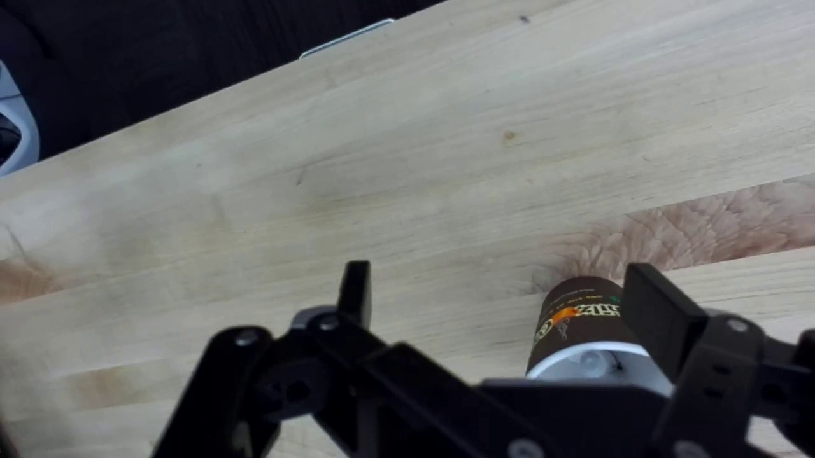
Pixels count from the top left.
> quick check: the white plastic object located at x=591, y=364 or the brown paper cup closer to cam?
brown paper cup
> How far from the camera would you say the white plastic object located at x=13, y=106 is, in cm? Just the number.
124.9
